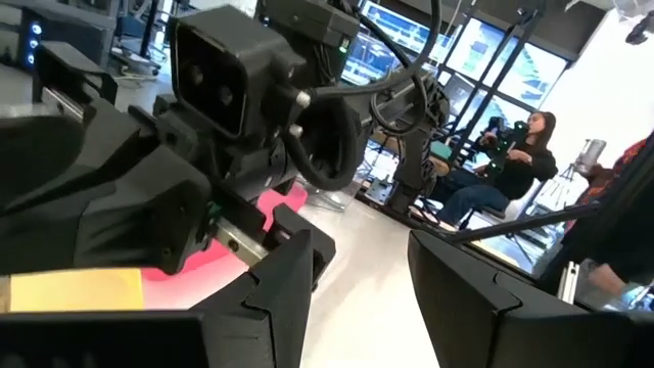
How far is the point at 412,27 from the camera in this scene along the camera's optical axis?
4113 millimetres

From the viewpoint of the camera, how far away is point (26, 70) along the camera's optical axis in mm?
2413

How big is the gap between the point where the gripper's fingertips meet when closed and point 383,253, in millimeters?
502

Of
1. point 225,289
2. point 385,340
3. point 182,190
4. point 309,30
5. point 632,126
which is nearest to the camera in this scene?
point 225,289

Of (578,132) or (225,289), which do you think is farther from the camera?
(578,132)

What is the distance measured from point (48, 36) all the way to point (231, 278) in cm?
300.9

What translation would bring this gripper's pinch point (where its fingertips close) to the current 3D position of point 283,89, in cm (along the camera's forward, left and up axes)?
(4.9, 3.2, 6.6)

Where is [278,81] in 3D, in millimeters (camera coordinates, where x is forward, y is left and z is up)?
(157, 25, 50)

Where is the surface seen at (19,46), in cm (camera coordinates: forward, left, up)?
(235.0, 222.0, 100.6)

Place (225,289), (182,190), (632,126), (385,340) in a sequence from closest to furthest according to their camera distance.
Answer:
1. (225,289)
2. (182,190)
3. (385,340)
4. (632,126)

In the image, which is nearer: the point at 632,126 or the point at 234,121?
the point at 234,121

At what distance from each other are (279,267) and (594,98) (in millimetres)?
4761

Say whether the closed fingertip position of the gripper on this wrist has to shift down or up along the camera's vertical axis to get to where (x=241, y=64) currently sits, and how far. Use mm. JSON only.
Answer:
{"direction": "up", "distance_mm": 72}

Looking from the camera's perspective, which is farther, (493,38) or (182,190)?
(493,38)

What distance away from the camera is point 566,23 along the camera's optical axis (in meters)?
3.80

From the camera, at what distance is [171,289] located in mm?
326

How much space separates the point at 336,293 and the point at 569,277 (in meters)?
0.55

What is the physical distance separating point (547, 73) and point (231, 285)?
4.78 meters

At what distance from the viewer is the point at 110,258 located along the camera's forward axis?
5.28 inches

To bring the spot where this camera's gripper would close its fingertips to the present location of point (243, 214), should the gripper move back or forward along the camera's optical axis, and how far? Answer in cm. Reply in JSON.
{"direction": "forward", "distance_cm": 5.1}

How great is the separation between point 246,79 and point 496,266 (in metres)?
0.77

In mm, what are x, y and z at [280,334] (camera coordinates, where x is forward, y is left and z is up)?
(65, 10, -29)

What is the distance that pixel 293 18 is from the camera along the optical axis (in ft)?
0.68

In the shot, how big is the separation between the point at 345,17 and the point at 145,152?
0.463 feet

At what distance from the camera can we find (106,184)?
0.14 metres

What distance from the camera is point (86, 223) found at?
0.403 feet

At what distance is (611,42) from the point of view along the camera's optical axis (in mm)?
3580
